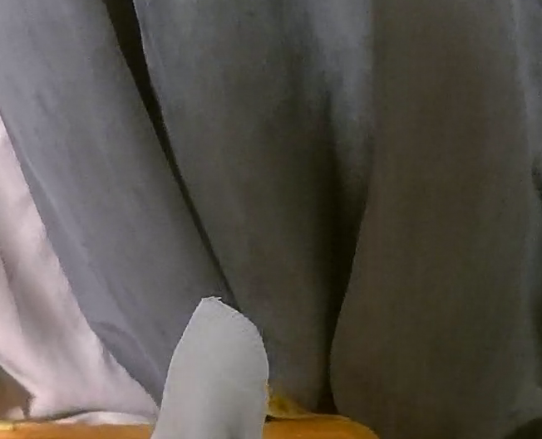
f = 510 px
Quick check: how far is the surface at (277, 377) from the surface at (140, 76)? 20.2 cm
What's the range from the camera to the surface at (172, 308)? 29.3 cm
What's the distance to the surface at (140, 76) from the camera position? 25.6 cm
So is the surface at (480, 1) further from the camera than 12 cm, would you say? Yes
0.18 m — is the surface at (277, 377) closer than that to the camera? No
